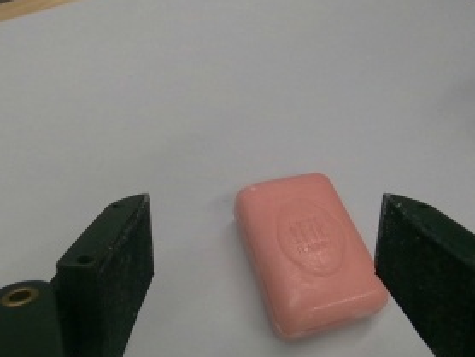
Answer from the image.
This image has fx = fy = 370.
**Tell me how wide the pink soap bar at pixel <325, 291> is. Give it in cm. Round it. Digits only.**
5

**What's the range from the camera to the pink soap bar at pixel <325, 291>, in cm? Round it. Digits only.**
16

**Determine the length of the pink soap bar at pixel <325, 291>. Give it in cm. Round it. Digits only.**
8

